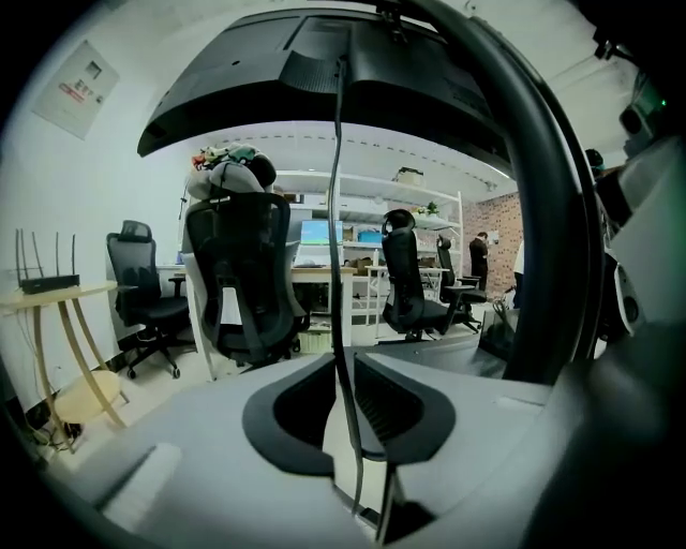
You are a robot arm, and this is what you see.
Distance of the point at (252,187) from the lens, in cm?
The camera is 50.7 centimetres from the point at (252,187).

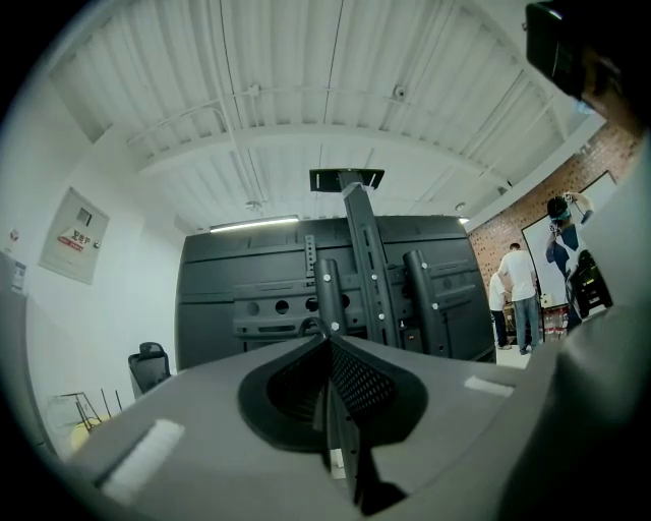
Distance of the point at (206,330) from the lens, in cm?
The camera is 35.5 centimetres from the point at (206,330).

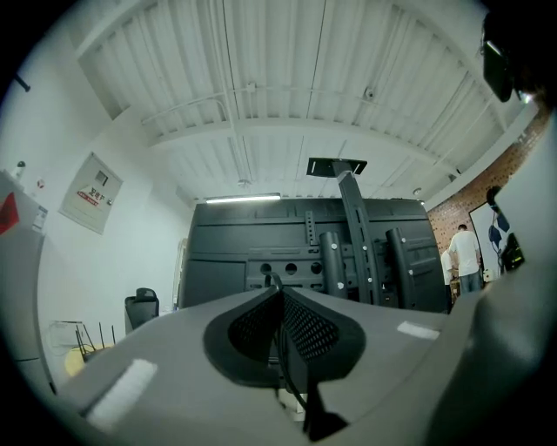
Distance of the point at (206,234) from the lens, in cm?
The camera is 47.7 centimetres from the point at (206,234).

